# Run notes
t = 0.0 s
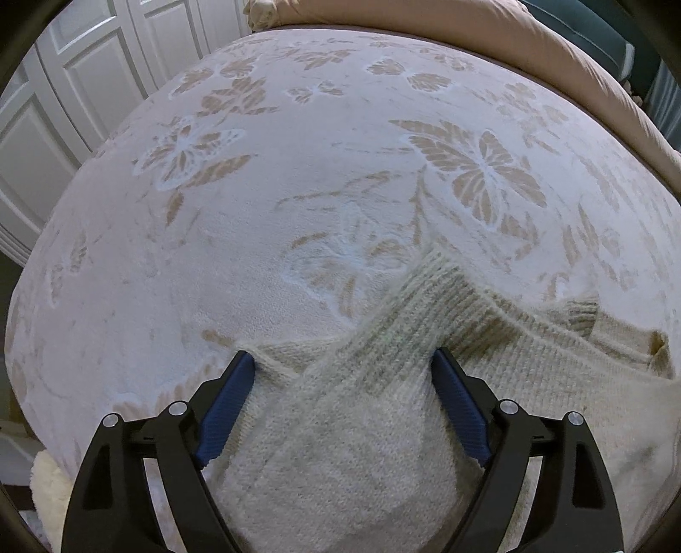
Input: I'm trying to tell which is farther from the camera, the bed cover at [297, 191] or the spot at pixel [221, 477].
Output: bed cover at [297, 191]
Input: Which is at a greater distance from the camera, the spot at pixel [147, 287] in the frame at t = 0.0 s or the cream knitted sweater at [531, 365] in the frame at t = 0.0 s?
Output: spot at pixel [147, 287] in the frame at t = 0.0 s
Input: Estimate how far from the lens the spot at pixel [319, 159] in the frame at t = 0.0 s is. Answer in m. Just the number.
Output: 0.177
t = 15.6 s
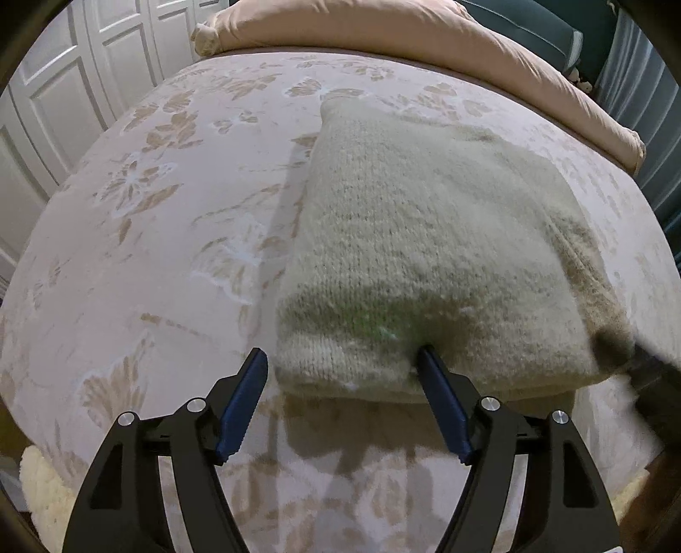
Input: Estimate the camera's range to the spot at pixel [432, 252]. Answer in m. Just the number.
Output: 0.105
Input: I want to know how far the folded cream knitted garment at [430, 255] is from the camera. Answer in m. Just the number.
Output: 0.104
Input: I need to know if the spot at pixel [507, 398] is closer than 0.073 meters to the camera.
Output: No.
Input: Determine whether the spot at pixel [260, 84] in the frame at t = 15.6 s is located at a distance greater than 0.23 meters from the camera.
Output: Yes.
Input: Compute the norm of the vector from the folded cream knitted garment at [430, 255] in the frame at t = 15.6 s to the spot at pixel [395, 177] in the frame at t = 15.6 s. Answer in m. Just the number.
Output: 0.051
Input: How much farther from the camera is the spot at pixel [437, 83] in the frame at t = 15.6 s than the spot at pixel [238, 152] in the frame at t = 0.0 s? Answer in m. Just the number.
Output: 0.226
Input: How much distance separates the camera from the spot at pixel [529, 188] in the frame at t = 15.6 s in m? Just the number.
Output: 0.156
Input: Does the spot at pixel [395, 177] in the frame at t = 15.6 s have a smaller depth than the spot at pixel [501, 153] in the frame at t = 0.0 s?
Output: Yes.
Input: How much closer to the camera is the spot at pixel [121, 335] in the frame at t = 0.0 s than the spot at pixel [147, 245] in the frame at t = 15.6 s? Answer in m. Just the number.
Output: 0.058
